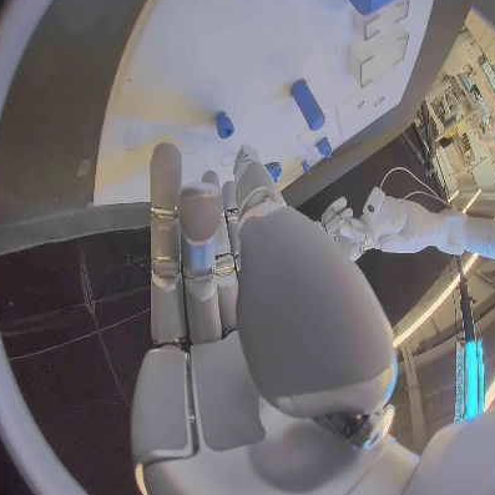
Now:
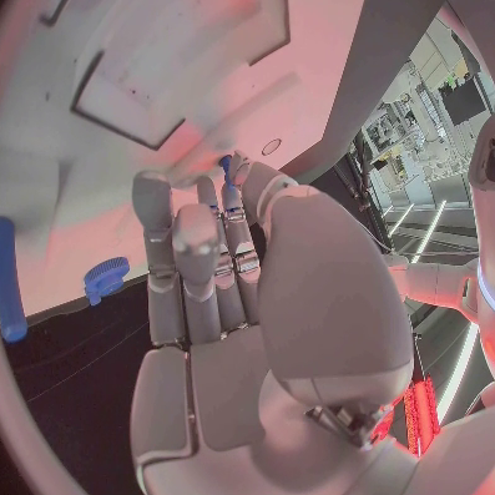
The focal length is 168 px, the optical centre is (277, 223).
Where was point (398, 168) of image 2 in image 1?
[464, 147]
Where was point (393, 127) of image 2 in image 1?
[458, 102]
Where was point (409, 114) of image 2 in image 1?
[474, 87]
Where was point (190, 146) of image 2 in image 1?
[353, 94]
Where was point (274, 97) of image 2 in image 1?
[384, 77]
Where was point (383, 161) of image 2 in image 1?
[449, 138]
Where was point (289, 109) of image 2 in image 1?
[388, 83]
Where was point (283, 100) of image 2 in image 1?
[387, 78]
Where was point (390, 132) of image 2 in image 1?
[456, 107]
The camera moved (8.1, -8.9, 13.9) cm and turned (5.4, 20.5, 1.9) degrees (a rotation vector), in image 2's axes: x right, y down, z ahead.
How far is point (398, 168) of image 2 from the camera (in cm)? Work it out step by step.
Match in image 1: (464, 147)
Lens distortion: too large to triangulate
Estimated depth: about 256.9 cm
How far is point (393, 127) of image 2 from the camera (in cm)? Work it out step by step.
Match in image 1: (458, 102)
Lens distortion: too large to triangulate
Estimated depth: about 254.1 cm
